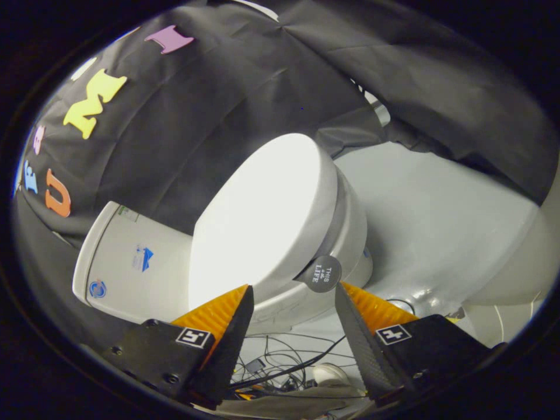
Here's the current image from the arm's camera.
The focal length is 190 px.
For point (319, 103) and point (216, 183), whose distance to the camera is larger?
=> point (216, 183)
Point (413, 224) or point (437, 256): which one is farther away from the camera?
=> point (413, 224)
Point (216, 183) is how far from point (437, 256)?
=> 1054 millimeters
Of the two, point (149, 167) and point (452, 173), which is closest to the camera?
=> point (452, 173)
From where this photo was taken, how far away is point (368, 129)?
=> 798 millimeters
how far apart point (413, 224) and point (319, 103)
=> 775 millimeters
